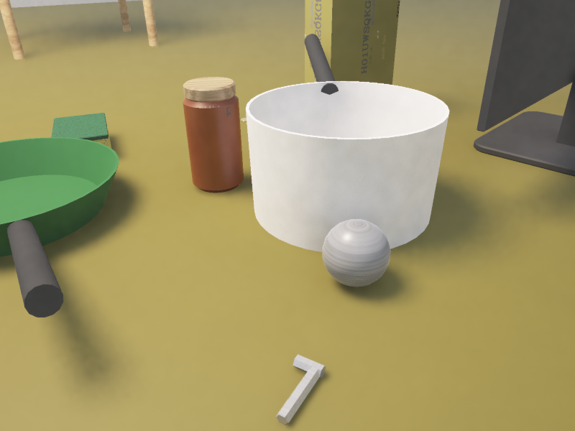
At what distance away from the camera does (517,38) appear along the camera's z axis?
1.476ft

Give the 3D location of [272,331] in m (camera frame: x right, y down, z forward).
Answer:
(-0.011, 0.088, 0.358)

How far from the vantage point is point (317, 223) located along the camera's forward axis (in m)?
0.44

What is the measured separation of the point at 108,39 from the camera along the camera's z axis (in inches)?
63.72

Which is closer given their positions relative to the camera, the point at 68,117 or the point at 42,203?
the point at 42,203

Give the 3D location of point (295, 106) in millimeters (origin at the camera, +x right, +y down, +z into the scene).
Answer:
(9, -129, 561)

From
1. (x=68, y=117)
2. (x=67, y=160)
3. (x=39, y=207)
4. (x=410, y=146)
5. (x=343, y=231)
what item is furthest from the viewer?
(x=68, y=117)

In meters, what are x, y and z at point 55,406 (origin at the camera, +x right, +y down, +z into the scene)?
(-0.147, 0.122, 0.301)

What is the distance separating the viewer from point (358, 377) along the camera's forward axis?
0.32 meters

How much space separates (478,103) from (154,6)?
7.436 feet

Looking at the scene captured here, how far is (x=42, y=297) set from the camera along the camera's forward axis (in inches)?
11.44

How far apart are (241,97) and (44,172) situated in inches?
17.16

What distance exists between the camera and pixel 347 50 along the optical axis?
723mm

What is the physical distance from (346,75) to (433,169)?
345 mm

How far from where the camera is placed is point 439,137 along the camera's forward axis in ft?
1.42

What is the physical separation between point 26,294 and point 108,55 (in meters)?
1.23

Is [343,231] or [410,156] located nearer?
[343,231]

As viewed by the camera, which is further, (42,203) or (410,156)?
(42,203)

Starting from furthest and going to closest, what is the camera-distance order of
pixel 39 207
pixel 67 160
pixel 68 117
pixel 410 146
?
pixel 68 117 > pixel 67 160 > pixel 39 207 > pixel 410 146

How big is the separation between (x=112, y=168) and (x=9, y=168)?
0.526ft

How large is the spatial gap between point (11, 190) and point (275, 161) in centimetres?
35.1

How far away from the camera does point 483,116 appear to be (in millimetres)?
463

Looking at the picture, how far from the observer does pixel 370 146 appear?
1.293 feet
